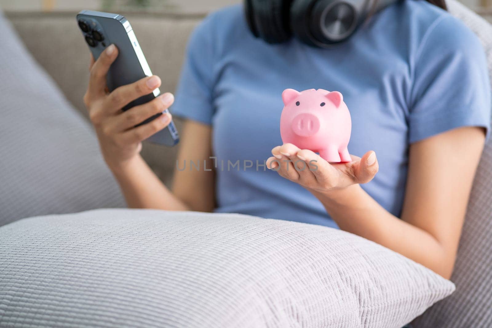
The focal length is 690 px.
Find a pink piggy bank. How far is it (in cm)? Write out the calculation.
Position in the image: (317, 123)
Endpoints: (283, 92), (351, 158)
Span in the image = sqrt((351 - 283)**2 + (158 - 92)**2) = 95 px
True span ~ 8.1 cm
Distance = focal length * true span / span in the image = 690 * 8.1 / 95 = 58.8 cm
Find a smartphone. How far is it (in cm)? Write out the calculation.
Position in the image: (125, 60)
Endpoints: (91, 10), (173, 145)
Span in the image = sqrt((173 - 91)**2 + (145 - 10)**2) = 158 px
True span ~ 16.3 cm
Distance = focal length * true span / span in the image = 690 * 16.3 / 158 = 71.2 cm
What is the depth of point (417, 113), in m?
0.765
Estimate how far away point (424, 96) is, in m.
0.758
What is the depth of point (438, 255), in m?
0.759
